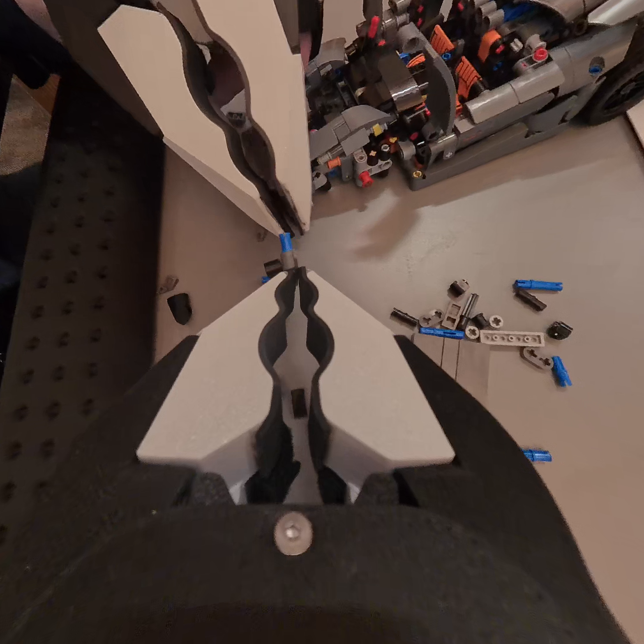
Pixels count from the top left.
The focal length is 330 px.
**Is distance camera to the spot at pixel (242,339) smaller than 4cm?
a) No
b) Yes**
a

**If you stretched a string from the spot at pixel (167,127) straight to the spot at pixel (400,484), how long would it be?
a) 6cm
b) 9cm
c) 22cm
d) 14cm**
d

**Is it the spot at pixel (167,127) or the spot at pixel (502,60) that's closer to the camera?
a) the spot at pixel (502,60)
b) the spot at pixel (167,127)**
b

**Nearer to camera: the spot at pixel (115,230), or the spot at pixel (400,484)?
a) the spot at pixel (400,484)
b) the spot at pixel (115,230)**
a

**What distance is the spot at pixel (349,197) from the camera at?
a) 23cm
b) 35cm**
a

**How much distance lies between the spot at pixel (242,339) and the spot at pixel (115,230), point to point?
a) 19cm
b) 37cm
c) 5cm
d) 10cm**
a

